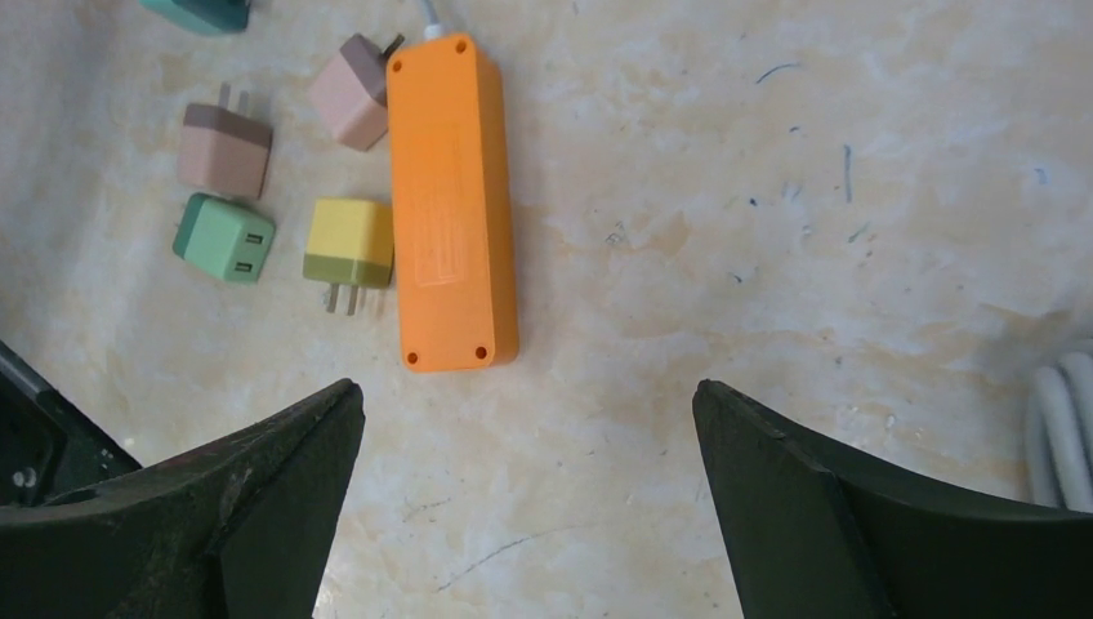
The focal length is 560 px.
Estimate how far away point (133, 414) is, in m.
0.370
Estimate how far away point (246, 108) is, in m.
0.348
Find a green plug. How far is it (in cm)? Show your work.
Location: (226, 235)
Edges: (181, 224), (266, 255)
Size in the image = sqrt((266 - 181)^2 + (255 - 224)^2) = 90 px
Physical size: about 5.0 cm
Distance = focal length * physical size / size in the image = 560 * 5.0 / 90 = 31.1 cm
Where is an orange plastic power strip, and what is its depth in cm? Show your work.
Location: (445, 99)
Edges: (440, 39), (461, 369)
Size in the image = sqrt((461 - 440)^2 + (369 - 39)^2) = 331 px
Physical size: about 15.8 cm
Distance = focal length * physical size / size in the image = 560 * 15.8 / 331 = 26.7 cm
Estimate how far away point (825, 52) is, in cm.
23.8
